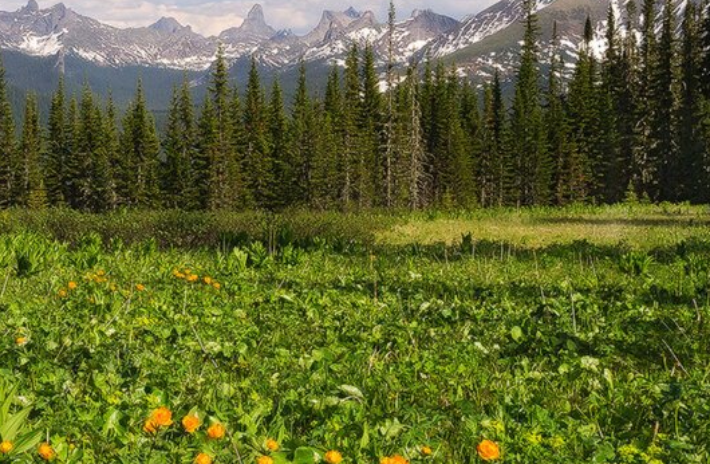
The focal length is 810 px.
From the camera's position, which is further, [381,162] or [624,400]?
[381,162]

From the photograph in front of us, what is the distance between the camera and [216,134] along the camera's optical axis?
236 ft

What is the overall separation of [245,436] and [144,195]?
249ft

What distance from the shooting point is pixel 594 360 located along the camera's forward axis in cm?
608

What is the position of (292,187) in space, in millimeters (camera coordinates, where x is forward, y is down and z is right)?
(77041, -4334, -6193)

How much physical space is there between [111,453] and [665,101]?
6951 centimetres

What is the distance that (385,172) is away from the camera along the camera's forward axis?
7097 cm

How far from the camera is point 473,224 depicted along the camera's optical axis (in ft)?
100

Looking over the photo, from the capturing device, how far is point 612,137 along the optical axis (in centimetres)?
7343

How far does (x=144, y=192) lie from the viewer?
7729 cm

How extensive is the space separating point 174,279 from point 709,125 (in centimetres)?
5776

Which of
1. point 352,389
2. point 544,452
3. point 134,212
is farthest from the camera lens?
point 134,212

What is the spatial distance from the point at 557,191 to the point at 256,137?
2837 centimetres

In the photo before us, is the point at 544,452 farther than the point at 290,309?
No

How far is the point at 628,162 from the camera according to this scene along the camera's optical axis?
2929 inches

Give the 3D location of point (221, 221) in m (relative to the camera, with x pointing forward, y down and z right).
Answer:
(24.77, -0.32, -4.19)

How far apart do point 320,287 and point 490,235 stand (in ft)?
49.1

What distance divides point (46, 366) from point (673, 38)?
7414 cm

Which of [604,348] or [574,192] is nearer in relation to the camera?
[604,348]

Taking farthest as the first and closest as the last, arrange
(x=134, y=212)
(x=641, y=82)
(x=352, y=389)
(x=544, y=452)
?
(x=641, y=82) > (x=134, y=212) > (x=352, y=389) > (x=544, y=452)

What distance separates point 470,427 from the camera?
172 inches

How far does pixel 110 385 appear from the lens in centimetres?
487

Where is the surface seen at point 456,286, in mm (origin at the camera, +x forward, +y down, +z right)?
(10403, 659, 1205)
